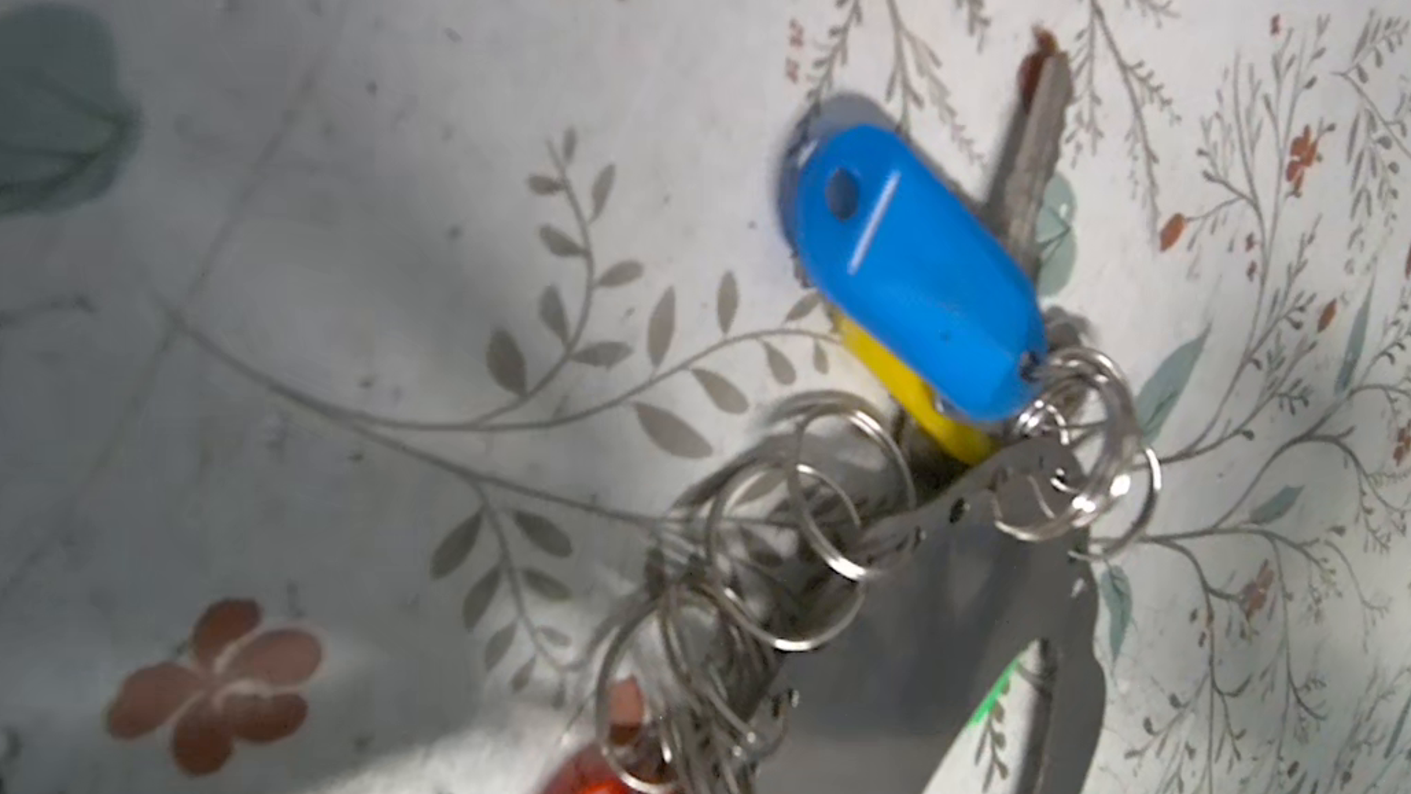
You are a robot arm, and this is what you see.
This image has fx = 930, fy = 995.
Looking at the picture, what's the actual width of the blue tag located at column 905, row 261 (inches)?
0.9in

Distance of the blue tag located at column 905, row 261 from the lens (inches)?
4.7in

